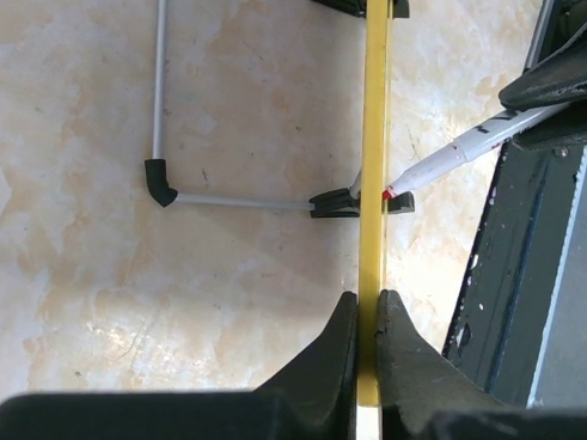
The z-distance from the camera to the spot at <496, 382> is 16.6 inches.
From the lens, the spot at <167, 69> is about 11.9 inches away.
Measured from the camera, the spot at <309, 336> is 13.2 inches away.
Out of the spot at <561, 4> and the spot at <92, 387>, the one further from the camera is the spot at <561, 4>.
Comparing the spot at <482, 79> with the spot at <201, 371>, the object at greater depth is the spot at <482, 79>.
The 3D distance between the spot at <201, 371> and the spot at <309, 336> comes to 2.9 inches.
